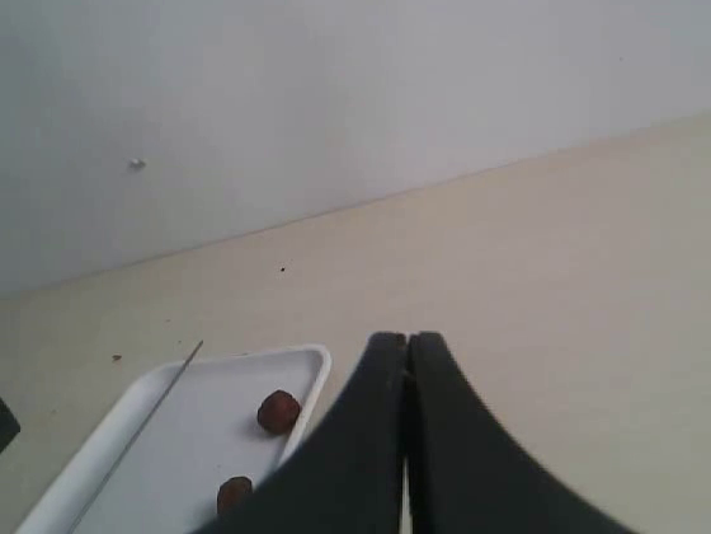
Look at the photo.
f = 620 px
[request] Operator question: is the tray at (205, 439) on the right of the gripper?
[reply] no
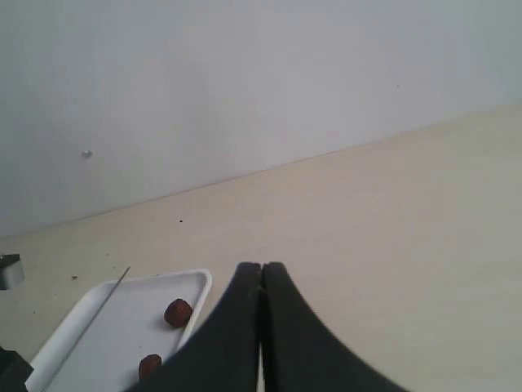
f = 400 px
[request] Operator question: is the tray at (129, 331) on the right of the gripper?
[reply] no
